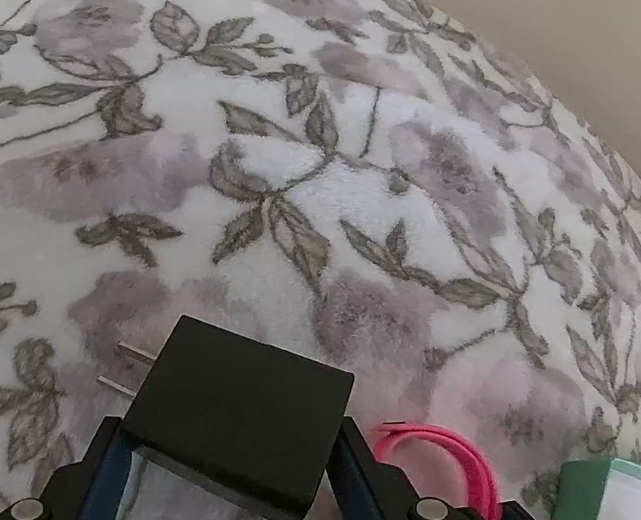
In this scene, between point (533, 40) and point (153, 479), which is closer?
point (153, 479)

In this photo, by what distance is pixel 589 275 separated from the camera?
0.230 meters

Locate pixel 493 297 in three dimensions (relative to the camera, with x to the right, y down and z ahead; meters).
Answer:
(0.082, 0.015, 0.193)

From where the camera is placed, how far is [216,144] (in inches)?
6.25

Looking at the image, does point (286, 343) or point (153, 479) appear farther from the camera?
point (286, 343)

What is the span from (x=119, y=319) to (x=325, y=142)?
0.119 metres

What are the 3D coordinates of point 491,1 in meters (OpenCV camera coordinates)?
(0.156, -0.220, 0.305)

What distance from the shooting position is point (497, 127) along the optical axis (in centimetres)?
25.6

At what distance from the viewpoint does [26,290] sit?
12.3 centimetres

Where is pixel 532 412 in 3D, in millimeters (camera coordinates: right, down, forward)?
(97, 62, 169)

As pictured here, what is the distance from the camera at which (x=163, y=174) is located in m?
0.151

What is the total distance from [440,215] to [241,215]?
9.3 centimetres

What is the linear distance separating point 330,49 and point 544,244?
15.9 centimetres

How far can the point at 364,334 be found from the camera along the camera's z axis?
0.157 metres

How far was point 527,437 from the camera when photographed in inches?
6.73

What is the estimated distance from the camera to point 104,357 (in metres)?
0.124

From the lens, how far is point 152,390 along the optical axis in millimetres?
97

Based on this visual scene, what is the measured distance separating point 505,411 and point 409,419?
4.8 cm

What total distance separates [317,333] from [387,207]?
0.065 meters

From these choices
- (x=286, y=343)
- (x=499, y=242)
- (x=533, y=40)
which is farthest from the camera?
(x=533, y=40)

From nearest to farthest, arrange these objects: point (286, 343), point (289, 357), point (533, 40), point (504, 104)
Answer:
1. point (289, 357)
2. point (286, 343)
3. point (504, 104)
4. point (533, 40)
